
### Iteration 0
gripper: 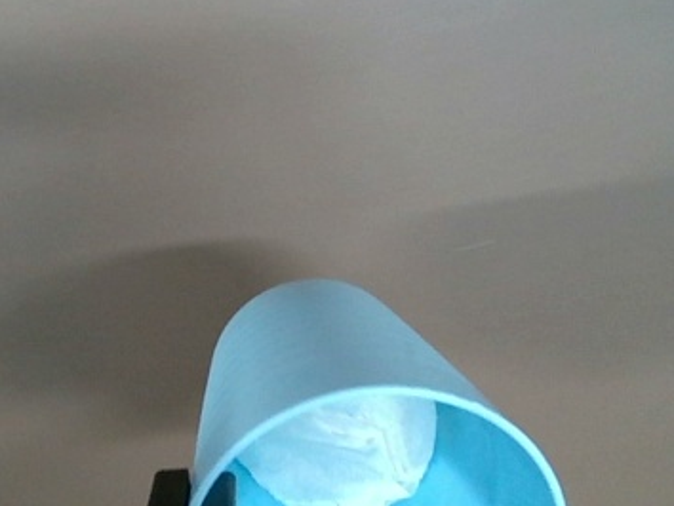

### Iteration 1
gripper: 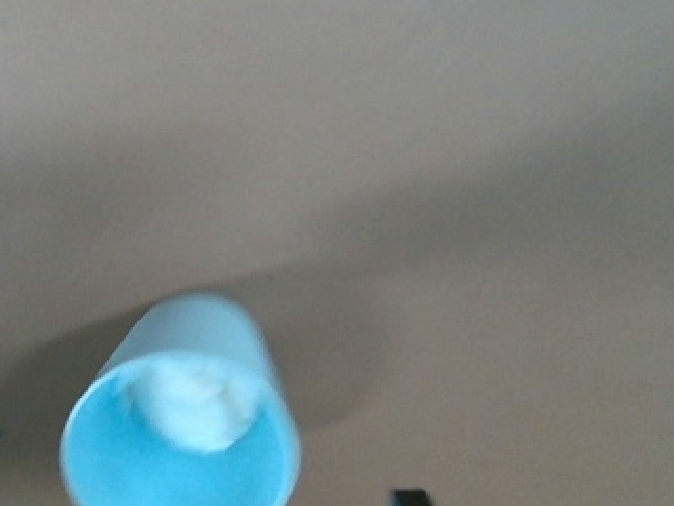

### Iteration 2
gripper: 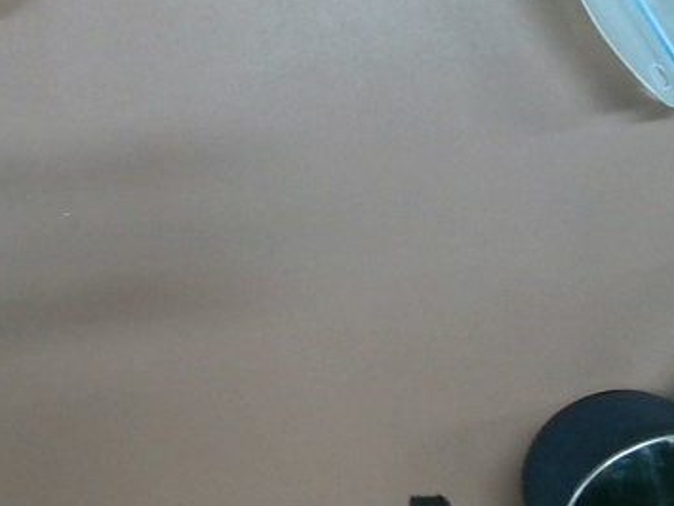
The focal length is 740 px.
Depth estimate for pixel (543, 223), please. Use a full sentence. The depth of pixel (543, 223) is 597 millimeters.
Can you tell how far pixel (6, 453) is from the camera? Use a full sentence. The estimated depth of pixel (6, 453) from the camera is 585 millimeters.
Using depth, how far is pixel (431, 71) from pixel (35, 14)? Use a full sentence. A string stretched from pixel (431, 71) to pixel (35, 14) would measure 291 millimeters.
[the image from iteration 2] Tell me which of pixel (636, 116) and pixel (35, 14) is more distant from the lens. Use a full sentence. Between pixel (636, 116) and pixel (35, 14), the more distant from the lens is pixel (636, 116).
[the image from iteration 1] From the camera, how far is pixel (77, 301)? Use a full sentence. Measured from the camera, pixel (77, 301) is 294 millimeters away.
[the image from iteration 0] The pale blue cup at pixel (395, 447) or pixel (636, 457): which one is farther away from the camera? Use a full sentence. Of the pale blue cup at pixel (395, 447) and pixel (636, 457), the one with the larger depth is pixel (636, 457).
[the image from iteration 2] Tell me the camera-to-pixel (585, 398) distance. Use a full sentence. Along the camera's viewing axis, pixel (585, 398) is 641 millimeters out.
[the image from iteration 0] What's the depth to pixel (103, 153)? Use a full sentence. From the lens, pixel (103, 153) is about 253 millimeters away.
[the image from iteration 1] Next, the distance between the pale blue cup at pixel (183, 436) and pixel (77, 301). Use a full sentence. The segment joining the pale blue cup at pixel (183, 436) and pixel (77, 301) has a length of 70 millimeters.
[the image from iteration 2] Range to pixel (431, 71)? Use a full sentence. The distance from the camera to pixel (431, 71) is 554 millimeters.
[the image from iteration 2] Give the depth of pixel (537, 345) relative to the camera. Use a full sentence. The estimated depth of pixel (537, 345) from the camera is 624 millimeters.
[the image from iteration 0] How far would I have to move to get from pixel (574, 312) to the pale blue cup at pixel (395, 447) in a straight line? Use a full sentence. The actual distance between pixel (574, 312) and the pale blue cup at pixel (395, 447) is close to 113 millimeters.
